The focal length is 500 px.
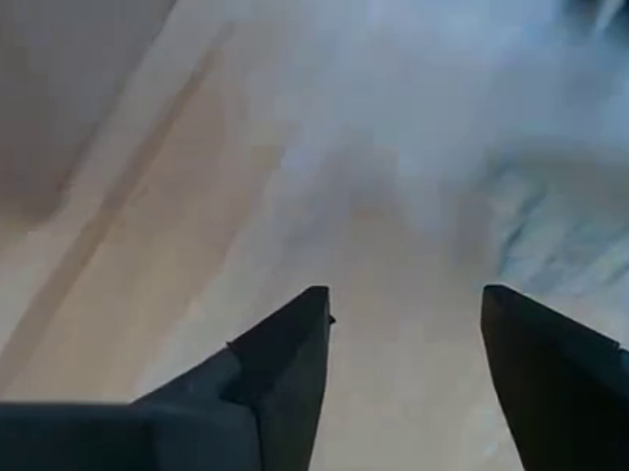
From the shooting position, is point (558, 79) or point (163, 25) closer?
point (558, 79)

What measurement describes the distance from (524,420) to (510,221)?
0.18 metres

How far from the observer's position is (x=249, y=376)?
0.07 m

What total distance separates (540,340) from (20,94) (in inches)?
10.83

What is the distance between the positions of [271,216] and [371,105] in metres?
0.09

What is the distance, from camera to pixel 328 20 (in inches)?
12.80

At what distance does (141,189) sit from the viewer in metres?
0.29

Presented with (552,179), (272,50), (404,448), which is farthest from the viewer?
(272,50)

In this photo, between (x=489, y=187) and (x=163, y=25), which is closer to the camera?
(x=489, y=187)

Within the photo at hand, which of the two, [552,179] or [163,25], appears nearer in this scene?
[552,179]

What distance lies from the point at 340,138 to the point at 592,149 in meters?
0.14

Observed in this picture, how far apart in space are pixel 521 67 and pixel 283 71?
0.14 m

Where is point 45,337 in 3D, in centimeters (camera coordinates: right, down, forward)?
(-13.3, 5.1, 25.9)

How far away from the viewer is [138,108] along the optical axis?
31.2 cm

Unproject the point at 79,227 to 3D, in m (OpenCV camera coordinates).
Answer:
(-0.128, -0.004, 0.283)

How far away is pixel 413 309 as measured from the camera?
0.784 feet

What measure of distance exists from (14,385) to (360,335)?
0.17 meters

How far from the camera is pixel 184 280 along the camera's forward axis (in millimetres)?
261

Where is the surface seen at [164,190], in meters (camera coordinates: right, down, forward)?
(-0.083, -0.025, 0.286)

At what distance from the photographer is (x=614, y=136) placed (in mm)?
263

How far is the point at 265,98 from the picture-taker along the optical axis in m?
0.30

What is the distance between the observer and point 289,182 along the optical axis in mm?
278

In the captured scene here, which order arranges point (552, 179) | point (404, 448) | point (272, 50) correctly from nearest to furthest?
point (404, 448) < point (552, 179) < point (272, 50)
